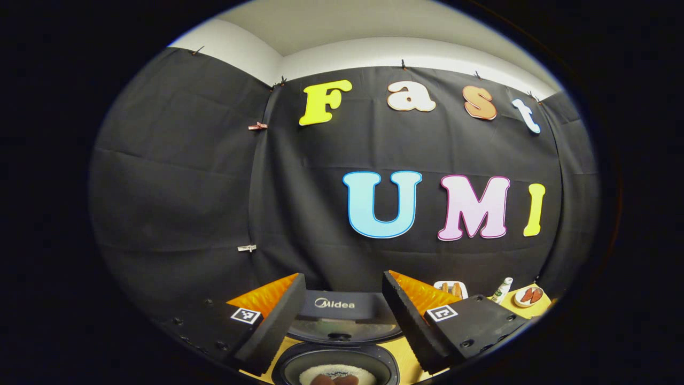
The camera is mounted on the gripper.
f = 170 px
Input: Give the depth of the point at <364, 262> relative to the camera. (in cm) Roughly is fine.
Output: 66 cm
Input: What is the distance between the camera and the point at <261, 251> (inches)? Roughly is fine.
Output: 31 in
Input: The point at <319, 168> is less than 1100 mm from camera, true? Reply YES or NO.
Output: YES
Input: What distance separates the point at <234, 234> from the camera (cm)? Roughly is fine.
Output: 68 cm
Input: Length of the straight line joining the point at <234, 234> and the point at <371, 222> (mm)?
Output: 640 mm
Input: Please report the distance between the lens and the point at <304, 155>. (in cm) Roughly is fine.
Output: 78 cm
